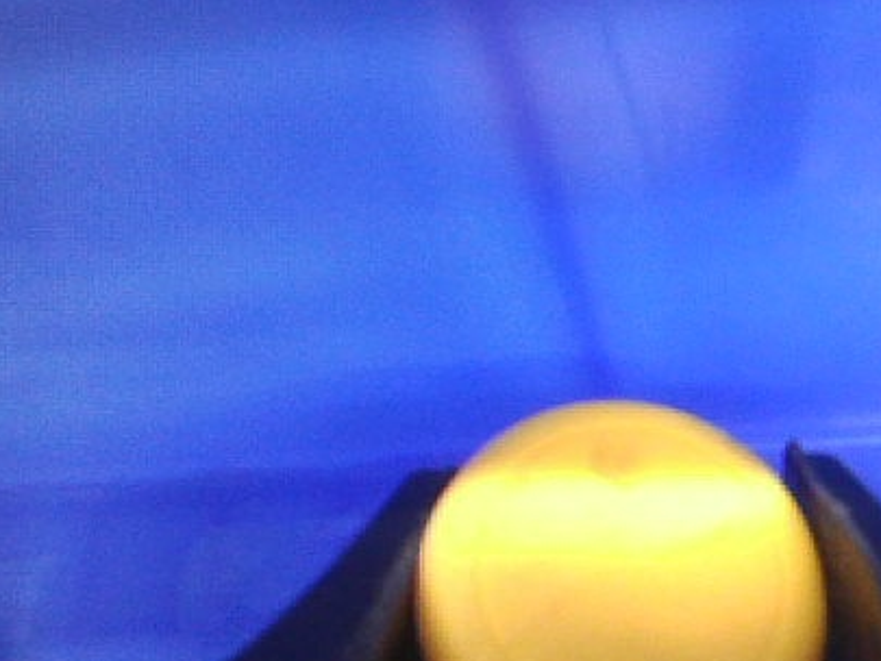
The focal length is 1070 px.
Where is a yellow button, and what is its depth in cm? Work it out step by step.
Position in the image: (621, 607)
Edge pixels: (418, 600), (823, 600)
Apparent span = 823 − 418 = 405 px
Physical span ≈ 3.5 cm
Distance = focal length × physical span / apparent span = 1070 × 3.5 / 405 = 9.2 cm
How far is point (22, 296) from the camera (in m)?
0.120
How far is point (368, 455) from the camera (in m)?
0.184
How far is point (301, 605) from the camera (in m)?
0.086
